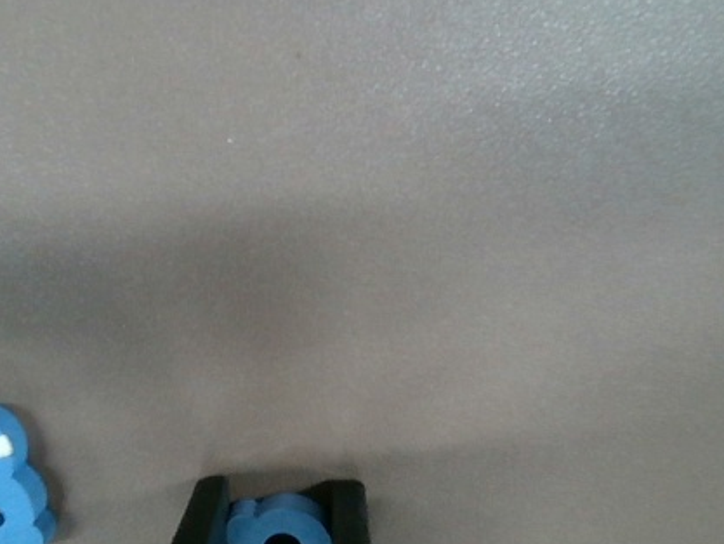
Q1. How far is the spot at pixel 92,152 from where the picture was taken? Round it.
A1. 14 cm

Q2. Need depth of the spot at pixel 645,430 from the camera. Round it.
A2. 16 cm

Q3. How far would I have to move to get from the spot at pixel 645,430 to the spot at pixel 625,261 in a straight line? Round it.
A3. 4 cm

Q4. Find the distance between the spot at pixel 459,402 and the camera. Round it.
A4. 15 cm

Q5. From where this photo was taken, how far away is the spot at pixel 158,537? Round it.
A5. 16 cm

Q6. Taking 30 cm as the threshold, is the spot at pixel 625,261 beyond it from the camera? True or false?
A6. false

